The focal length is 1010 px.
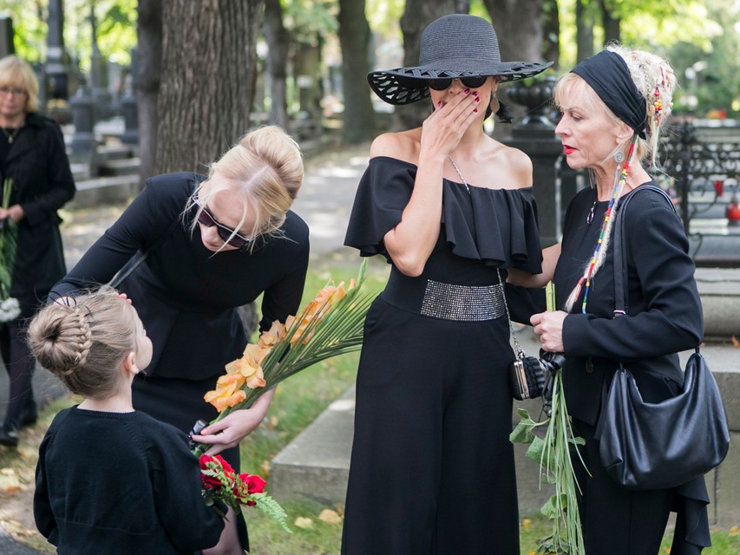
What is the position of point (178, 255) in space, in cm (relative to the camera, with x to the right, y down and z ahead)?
(-58, -7, 307)

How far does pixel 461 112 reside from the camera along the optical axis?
2824 mm

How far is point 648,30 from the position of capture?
97.4 feet

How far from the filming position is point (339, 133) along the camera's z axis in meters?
28.5

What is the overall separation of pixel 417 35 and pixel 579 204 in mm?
8908

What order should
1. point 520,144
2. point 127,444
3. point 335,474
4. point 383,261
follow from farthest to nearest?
1. point 383,261
2. point 520,144
3. point 335,474
4. point 127,444

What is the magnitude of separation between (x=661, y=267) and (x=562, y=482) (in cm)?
64

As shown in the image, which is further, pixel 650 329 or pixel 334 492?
pixel 334 492

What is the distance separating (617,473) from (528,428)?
1.01 feet

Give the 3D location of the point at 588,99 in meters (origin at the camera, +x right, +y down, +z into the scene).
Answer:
(0.58, -0.47, 2.68)

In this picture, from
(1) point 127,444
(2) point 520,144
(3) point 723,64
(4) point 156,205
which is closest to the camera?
(1) point 127,444

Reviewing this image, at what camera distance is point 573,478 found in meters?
2.75

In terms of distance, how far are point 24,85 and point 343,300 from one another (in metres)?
3.41

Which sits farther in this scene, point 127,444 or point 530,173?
point 530,173

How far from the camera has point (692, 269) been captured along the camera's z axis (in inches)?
101

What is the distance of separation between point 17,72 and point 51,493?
3.97 meters

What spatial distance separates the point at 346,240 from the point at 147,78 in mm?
8565

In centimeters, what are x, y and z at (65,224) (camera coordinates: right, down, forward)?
(-398, -70, 1329)

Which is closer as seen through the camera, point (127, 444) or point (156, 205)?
point (127, 444)

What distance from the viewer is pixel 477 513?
9.73ft

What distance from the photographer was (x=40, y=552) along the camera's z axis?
14.2ft

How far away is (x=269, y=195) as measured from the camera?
2832 mm

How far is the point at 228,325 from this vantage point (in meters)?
3.27
